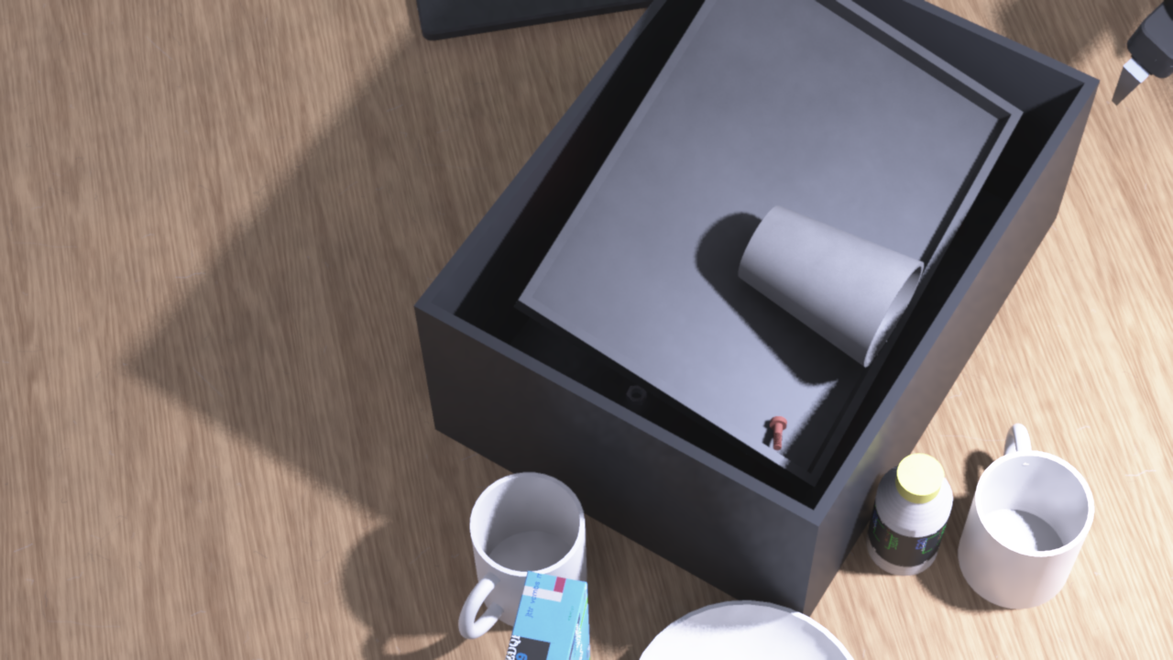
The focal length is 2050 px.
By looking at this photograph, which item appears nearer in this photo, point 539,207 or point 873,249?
point 873,249

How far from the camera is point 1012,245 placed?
1.419 m

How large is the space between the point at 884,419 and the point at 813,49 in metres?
0.299

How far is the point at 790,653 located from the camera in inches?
54.05

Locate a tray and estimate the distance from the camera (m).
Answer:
(710, 181), 1.406 m

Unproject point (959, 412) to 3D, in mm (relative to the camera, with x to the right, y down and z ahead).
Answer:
(268, 59, 1481)

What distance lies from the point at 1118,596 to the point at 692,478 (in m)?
0.328

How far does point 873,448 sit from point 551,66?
1.639ft

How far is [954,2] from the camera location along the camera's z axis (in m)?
1.676

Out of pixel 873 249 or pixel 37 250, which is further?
pixel 37 250

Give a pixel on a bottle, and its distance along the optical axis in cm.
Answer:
(909, 516), 134.9 cm

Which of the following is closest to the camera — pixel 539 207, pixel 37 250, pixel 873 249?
pixel 873 249

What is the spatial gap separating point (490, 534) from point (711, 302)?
0.219 metres

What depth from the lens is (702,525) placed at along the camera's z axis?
1346mm

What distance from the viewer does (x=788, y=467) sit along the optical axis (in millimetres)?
1355

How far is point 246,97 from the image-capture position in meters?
1.639

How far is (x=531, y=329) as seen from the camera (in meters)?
1.520

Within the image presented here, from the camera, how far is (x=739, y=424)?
1372mm

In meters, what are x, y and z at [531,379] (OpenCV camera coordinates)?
(-0.035, 0.031, 1.320)
